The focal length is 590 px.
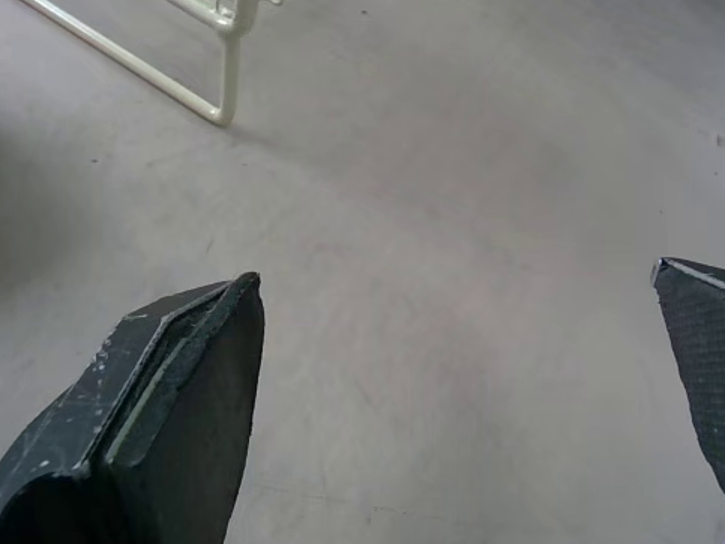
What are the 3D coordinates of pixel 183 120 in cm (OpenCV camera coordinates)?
(-4.7, -4.0, 15.8)

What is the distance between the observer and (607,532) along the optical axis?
12.8 centimetres

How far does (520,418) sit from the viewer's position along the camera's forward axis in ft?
0.452

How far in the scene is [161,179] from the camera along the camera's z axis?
0.146m

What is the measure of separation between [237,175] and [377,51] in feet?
0.246

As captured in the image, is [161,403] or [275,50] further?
[275,50]

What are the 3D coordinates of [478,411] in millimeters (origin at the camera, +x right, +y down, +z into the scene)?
(27, 32, 136)

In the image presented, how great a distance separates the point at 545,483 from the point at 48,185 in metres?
0.130

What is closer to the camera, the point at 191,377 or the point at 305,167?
the point at 191,377

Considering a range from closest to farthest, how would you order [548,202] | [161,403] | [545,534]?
1. [161,403]
2. [545,534]
3. [548,202]

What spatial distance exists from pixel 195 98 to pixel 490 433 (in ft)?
0.377

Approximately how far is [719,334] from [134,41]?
0.162 metres

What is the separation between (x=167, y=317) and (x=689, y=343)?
0.236 feet

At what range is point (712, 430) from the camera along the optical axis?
0.260ft

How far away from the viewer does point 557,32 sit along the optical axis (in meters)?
0.235

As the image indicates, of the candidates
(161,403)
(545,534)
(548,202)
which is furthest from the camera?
(548,202)

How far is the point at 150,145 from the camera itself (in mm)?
151

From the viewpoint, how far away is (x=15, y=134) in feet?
0.465

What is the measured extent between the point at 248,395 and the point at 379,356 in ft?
0.158

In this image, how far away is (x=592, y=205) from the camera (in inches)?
7.27

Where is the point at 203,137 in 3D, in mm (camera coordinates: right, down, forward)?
(-41, -35, 157)

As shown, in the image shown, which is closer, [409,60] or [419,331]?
[419,331]

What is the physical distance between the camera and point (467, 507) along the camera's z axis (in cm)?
12.4
